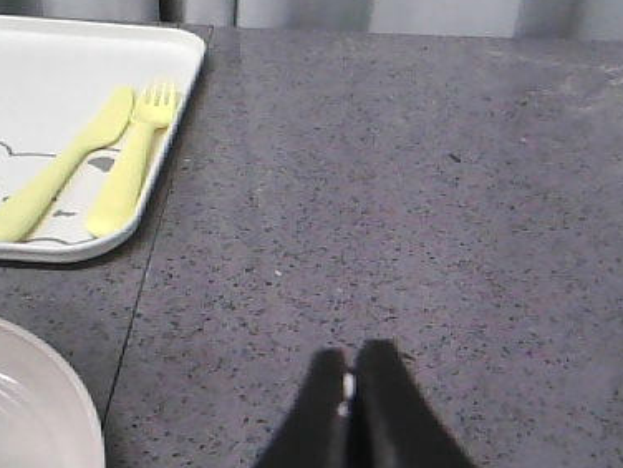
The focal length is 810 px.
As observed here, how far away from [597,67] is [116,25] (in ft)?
1.20

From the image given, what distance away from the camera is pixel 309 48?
62.0 cm

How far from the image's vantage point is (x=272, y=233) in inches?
17.01

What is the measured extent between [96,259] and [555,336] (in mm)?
223

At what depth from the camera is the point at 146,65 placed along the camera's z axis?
1.884ft

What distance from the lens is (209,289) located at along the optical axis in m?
0.40

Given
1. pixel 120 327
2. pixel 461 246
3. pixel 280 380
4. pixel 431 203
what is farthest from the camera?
pixel 431 203

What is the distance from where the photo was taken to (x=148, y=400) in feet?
1.12

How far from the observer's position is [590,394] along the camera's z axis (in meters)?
0.35

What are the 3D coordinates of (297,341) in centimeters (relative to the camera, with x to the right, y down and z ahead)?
(-0.6, 4.8, 36.9)

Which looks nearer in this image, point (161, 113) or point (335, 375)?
point (335, 375)

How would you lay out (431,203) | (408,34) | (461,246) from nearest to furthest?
1. (461,246)
2. (431,203)
3. (408,34)

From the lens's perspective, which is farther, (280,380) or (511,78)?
(511,78)

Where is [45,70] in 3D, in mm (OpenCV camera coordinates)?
(-182, -112, 564)

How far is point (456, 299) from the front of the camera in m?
0.40

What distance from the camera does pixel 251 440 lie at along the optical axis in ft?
1.07

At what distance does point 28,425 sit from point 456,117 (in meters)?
0.34

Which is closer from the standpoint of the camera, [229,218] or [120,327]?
[120,327]

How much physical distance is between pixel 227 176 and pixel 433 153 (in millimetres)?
129

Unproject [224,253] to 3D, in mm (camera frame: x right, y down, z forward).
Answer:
(-44, 10, 418)

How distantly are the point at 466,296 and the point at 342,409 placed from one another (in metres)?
0.31

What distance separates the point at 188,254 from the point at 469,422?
6.43 inches

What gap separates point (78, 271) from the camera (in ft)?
1.32
